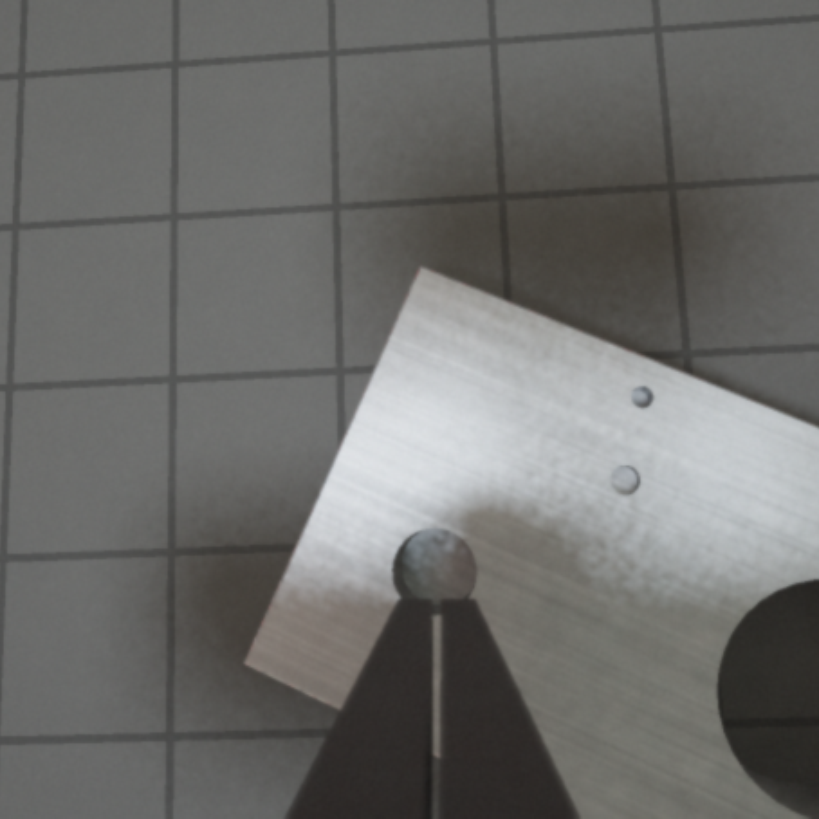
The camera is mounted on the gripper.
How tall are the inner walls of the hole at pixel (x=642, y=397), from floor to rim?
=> 7 millimeters
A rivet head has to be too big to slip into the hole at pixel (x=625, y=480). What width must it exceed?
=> 5 millimeters
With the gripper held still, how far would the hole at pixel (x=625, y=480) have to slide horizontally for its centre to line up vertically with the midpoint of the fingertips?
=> 36 millimeters
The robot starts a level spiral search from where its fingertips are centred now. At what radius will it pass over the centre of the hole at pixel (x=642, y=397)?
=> 48 millimeters
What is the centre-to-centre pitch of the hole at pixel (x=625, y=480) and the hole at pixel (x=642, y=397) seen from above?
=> 15 millimeters
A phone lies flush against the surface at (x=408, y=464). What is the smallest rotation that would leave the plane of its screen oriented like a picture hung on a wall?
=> 90 degrees
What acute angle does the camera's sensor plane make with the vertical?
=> 82 degrees
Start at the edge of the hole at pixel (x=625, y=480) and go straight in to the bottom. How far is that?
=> 4 millimeters
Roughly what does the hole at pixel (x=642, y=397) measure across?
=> 4 millimeters
